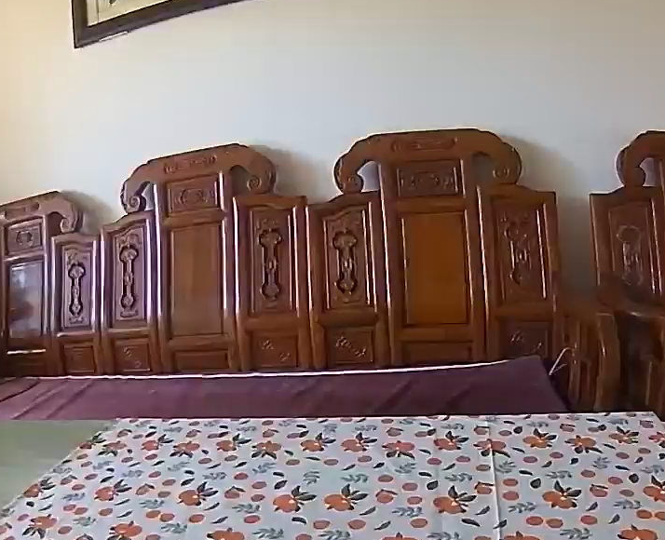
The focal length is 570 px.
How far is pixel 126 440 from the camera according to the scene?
931 millimetres

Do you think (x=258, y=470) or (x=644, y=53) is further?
(x=644, y=53)

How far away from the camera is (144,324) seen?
1759mm

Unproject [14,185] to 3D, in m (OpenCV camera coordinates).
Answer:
(-1.191, -0.375, 1.939)

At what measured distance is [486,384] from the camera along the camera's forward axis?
132.2 cm

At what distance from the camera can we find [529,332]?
1494 millimetres

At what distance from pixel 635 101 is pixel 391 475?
135.4 cm

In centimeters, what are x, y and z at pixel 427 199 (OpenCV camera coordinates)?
(26.5, -20.2, 159.2)

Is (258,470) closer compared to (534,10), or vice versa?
(258,470)

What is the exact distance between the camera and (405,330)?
61.82 inches

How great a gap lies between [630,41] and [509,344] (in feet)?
3.26

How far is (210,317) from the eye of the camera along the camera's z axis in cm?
170.7

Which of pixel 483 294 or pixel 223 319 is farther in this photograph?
pixel 223 319

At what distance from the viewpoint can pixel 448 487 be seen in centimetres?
69.3

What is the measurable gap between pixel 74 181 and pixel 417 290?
1244mm

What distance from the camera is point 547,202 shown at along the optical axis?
151.6 centimetres

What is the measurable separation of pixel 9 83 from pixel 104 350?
1.13 metres

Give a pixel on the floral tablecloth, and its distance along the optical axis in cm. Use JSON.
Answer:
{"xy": [415, 510], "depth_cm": 64.4}
